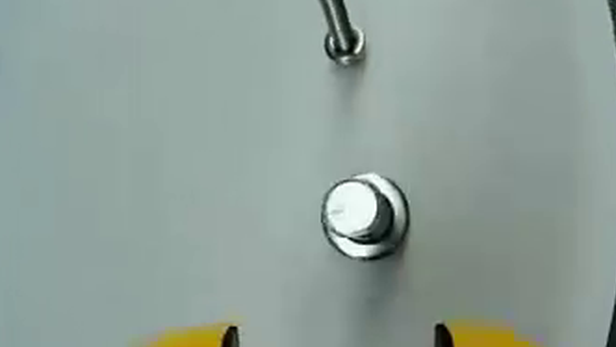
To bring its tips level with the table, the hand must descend 5.5 cm.
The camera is 18.4 cm above the table.
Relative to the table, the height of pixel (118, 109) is 0.0 cm.
